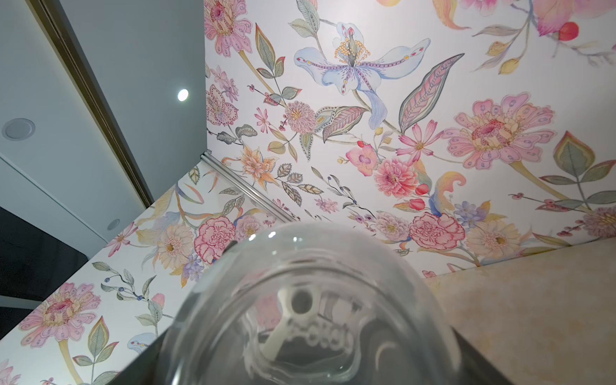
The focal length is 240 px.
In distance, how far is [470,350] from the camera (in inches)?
2.75

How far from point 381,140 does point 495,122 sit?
211 millimetres

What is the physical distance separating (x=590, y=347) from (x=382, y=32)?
1.918 ft

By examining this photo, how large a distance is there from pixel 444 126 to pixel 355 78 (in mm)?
198

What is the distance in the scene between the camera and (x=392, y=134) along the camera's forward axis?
1.708 feet

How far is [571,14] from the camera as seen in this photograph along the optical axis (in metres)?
0.287

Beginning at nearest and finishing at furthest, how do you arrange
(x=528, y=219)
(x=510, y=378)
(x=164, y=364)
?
(x=164, y=364), (x=510, y=378), (x=528, y=219)

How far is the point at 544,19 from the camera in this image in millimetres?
301

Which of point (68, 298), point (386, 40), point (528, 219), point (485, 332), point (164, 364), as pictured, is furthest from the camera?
point (68, 298)

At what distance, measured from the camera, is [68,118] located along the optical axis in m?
1.595

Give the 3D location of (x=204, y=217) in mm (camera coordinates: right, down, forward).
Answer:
(-406, 91, 932)

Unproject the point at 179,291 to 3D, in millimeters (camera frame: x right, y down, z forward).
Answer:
(-434, 312, 801)

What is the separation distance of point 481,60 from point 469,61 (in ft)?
0.051

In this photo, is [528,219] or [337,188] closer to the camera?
[528,219]

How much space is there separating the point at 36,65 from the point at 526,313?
229.3 cm

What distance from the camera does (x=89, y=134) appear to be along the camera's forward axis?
1778 mm

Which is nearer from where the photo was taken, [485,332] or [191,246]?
[485,332]

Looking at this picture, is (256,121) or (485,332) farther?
(256,121)

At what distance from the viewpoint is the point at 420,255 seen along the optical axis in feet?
2.416

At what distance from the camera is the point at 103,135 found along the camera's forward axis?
6.194 ft

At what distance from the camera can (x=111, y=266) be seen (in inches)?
30.15

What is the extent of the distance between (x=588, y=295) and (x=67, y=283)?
125.1 centimetres

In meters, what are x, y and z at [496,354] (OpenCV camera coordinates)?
(0.389, 0.310, 0.486)
